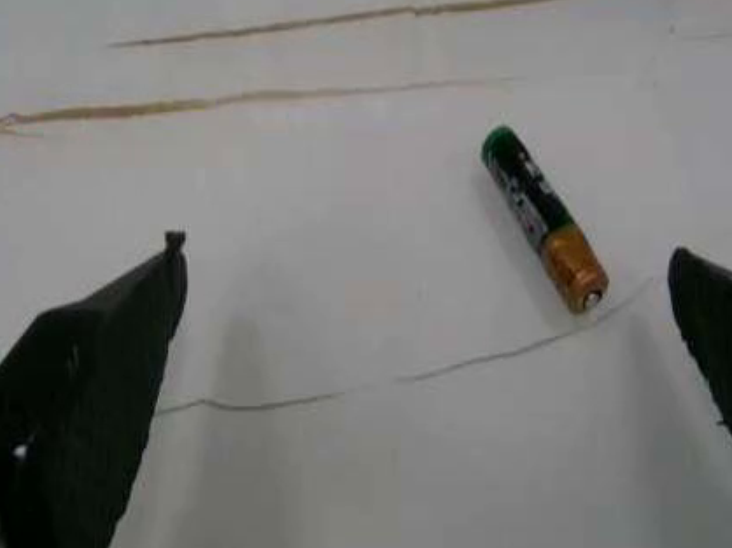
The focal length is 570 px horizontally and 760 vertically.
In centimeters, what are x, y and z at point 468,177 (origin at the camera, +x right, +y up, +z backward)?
(2.8, 2.0, -15.5)

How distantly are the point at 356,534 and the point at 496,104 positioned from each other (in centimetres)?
10.6

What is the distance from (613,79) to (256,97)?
111mm

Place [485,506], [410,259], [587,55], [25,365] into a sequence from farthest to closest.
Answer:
[587,55]
[410,259]
[485,506]
[25,365]

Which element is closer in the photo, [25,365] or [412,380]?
[25,365]

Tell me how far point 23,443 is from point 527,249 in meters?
0.111

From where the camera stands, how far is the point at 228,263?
14.5cm

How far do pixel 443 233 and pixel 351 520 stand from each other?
0.198 feet

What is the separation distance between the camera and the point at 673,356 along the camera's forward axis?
0.407 feet

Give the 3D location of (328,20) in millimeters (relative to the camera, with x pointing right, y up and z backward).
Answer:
(-13, 67, -198)

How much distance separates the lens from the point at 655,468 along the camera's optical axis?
0.367ft

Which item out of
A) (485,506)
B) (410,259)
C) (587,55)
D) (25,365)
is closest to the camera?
(25,365)

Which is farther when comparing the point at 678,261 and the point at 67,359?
the point at 678,261

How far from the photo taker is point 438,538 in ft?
0.354

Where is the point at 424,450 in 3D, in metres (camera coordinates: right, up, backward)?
(0.012, -0.027, -0.117)

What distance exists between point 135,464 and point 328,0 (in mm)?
148

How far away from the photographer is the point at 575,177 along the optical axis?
0.153 m

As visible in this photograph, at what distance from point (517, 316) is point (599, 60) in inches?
3.29

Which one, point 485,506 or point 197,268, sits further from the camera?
point 197,268

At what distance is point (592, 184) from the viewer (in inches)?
5.94

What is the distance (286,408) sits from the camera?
0.123m

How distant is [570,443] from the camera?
115 mm

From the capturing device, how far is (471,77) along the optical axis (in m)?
0.177
